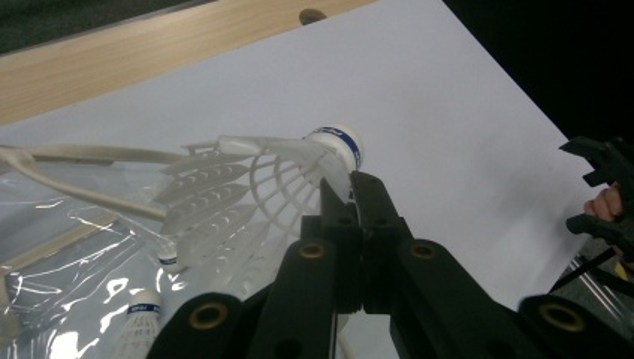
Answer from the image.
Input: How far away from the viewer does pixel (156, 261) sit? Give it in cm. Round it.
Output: 31 centimetres
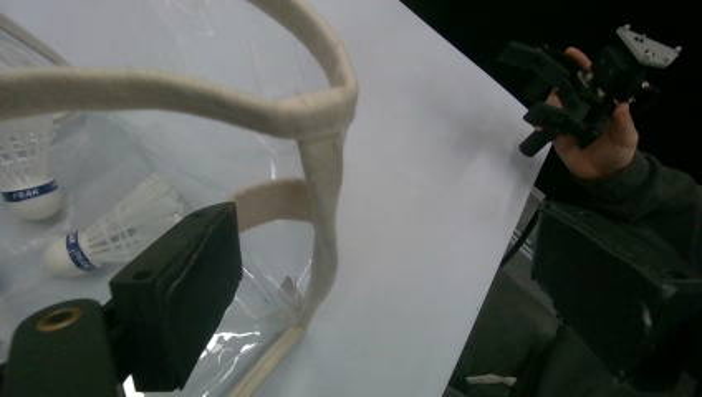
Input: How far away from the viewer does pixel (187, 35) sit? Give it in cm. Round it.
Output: 36 centimetres
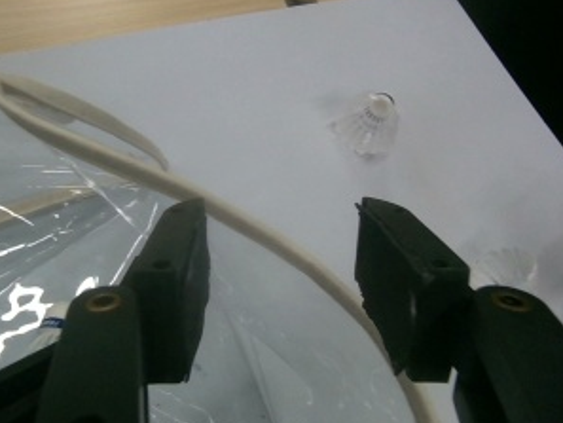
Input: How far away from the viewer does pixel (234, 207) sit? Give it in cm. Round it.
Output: 34 centimetres
